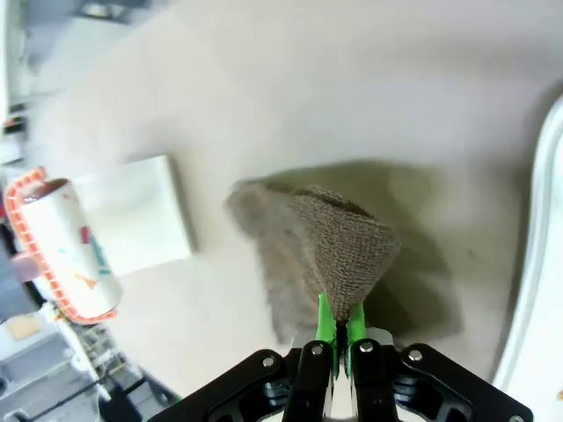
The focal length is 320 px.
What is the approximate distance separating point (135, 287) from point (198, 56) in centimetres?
35.6

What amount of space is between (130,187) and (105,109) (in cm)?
14.3

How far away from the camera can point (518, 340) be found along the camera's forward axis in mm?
144

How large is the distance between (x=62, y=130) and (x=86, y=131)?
11.3cm

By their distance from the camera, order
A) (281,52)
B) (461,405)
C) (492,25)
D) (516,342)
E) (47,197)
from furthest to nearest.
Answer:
(281,52)
(47,197)
(516,342)
(492,25)
(461,405)

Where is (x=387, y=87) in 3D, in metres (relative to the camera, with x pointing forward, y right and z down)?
(0.161, 0.062, -0.074)

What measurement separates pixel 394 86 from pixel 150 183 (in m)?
0.220

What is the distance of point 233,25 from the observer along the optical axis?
200 millimetres

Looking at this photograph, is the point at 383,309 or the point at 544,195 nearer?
the point at 544,195

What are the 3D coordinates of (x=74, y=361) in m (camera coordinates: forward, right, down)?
(1.899, -1.512, 1.055)

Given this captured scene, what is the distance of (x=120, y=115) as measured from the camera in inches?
12.53

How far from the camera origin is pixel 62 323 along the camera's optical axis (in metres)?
1.674

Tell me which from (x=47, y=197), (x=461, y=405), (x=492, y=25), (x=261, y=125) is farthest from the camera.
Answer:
(x=261, y=125)

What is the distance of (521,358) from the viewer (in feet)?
0.513

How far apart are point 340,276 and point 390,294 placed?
0.311ft

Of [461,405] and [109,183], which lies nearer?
[461,405]

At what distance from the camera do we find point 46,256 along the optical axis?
180 millimetres

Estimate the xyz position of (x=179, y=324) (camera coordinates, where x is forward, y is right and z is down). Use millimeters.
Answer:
(403, -132, 140)

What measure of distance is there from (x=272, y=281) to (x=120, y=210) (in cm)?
15.4

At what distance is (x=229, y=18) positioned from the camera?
199 mm

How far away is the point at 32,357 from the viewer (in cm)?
366.2

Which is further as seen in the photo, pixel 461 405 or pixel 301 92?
pixel 301 92

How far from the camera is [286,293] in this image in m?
0.230
